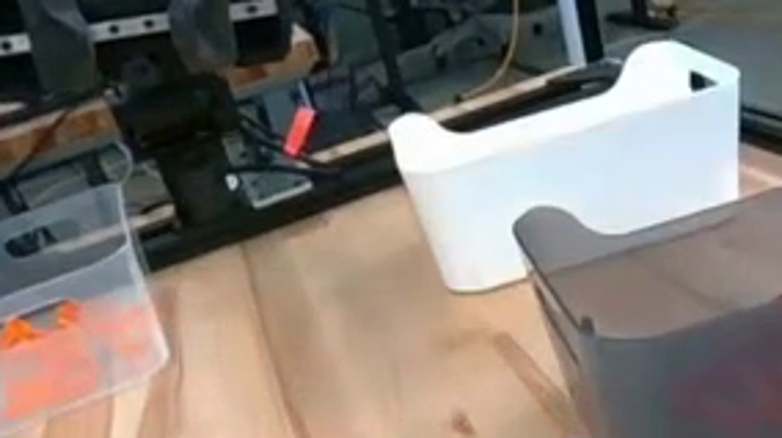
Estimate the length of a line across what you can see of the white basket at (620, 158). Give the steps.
Real size ≈ 17.9 cm
Opposite edges: (416, 211), (736, 116)
Size in the image = sqrt((736 - 416)^2 + (211 - 116)^2) = 334 px
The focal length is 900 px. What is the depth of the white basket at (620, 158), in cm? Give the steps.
Distance from the camera = focal length * real size / size in the image = 900 * 17.9 / 334 = 48.2 cm
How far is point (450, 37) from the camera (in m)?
4.45
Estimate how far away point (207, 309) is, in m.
0.61
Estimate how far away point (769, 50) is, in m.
3.57
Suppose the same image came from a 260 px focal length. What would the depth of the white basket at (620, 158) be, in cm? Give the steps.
Distance from the camera = focal length * real size / size in the image = 260 * 17.9 / 334 = 13.9 cm
